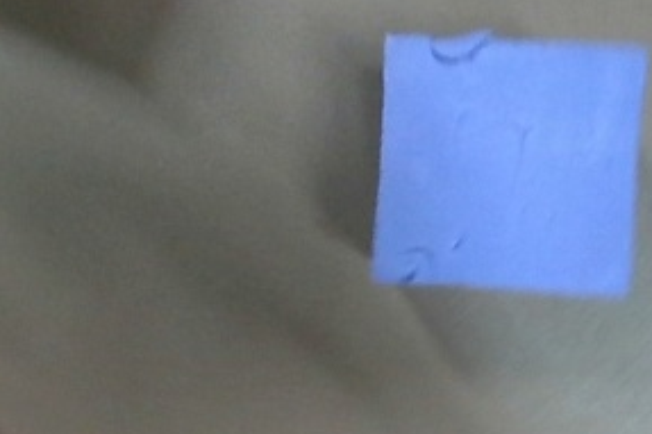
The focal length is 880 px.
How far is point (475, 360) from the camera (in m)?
0.27
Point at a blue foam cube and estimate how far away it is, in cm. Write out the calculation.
Location: (512, 135)
Endpoints: (383, 154), (637, 171)
Size in pixels = √((637 - 383)² + (171 - 154)²) = 255 px
Real size ≈ 6.0 cm
Distance from the camera = focal length × real size / size in pixels = 880 × 6.0 / 255 = 20.7 cm
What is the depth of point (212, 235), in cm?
27.1
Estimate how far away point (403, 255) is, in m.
0.21
